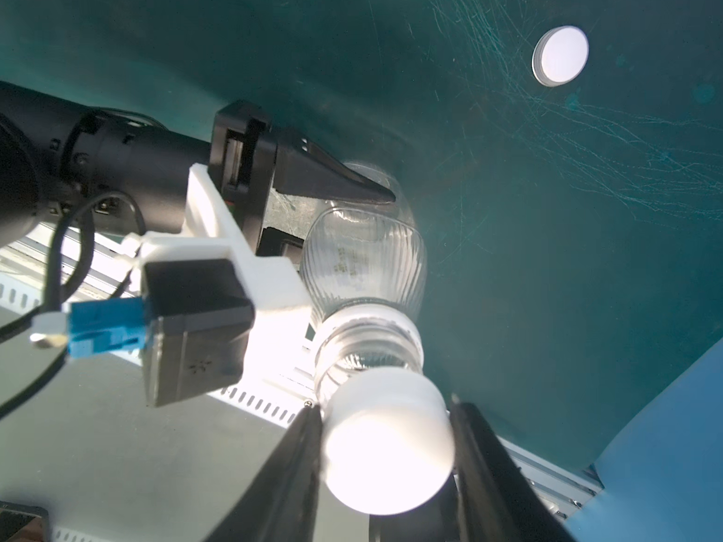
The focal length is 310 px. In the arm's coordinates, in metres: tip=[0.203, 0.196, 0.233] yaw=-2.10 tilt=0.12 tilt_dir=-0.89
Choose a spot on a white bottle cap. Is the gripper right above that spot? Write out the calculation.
White bottle cap: at (388, 450)
Where the gripper would land: (375, 216)
Gap right in the picture: about -0.002 m
Gap up in the picture: about 0.002 m
Picture right, in the arm's axes = (cos(yaw), sin(yaw)) = (cos(-2.10), sin(-2.10)) = (-0.505, -0.863)
Picture up, in the arm's axes = (-sin(yaw), cos(yaw)) = (0.863, -0.505)
Move = gap right * picture right + gap up * picture up = -0.002 * (-0.505, -0.863) + 0.002 * (0.863, -0.505) = (0.003, 0.001) m
Target = tip + move = (0.203, 0.196) + (0.003, 0.001) = (0.206, 0.197) m
Distance to move = sqrt(0.003^2 + 0.001^2) = 0.003 m
Lined up (within 0.02 m)? 0.003 < 0.02, so yes
